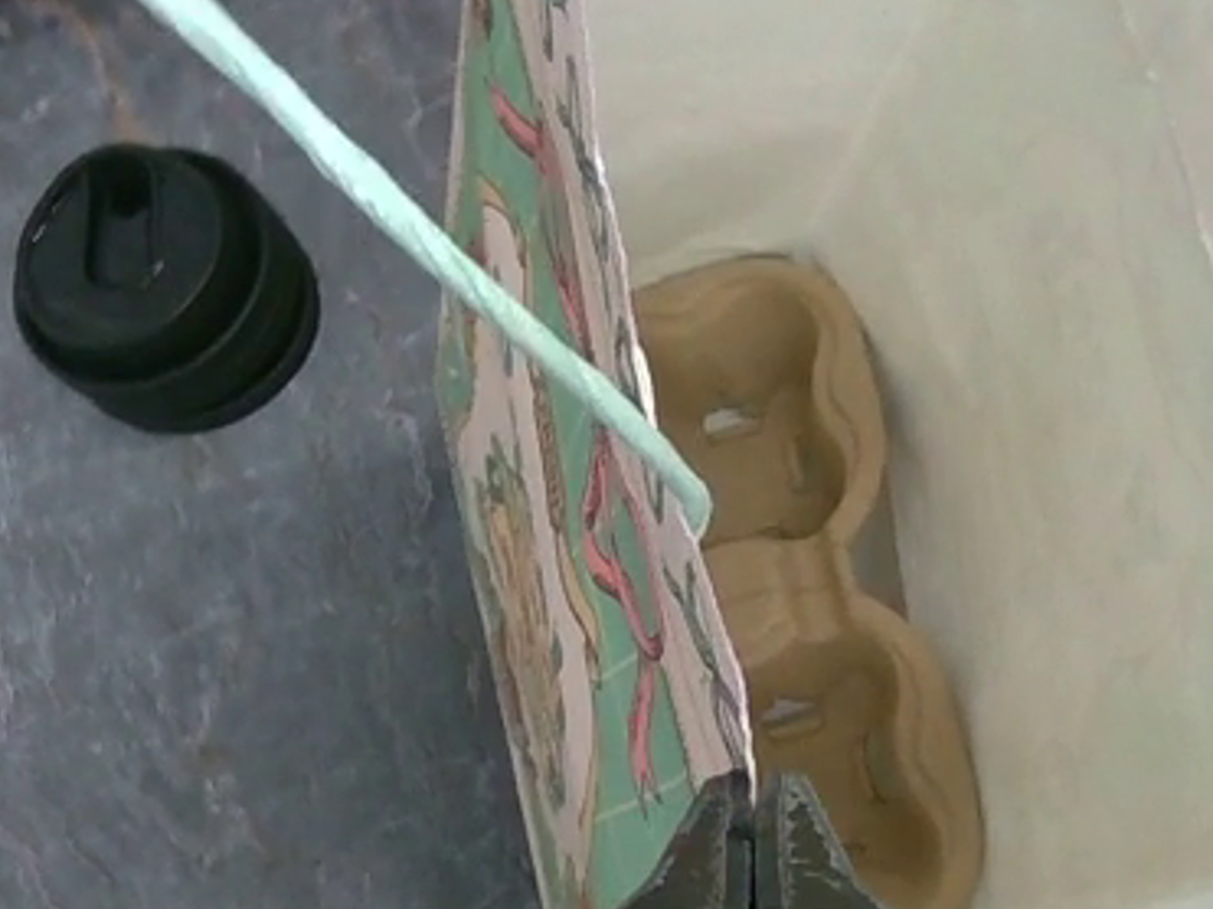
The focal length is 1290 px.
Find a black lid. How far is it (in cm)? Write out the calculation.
Position in the image: (158, 286)
Edge pixels: (70, 382), (257, 195)
Size in the image = √((257 - 70)² + (382 - 195)²) = 264 px
Actual size ≈ 8.4 cm
Depth = focal length × actual size / size in the image = 1290 × 8.4 / 264 = 41.0 cm
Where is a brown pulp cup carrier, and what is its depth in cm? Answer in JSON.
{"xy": [756, 344], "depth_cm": 38.0}
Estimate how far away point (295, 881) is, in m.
0.397
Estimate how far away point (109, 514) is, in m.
0.424
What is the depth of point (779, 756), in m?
0.380
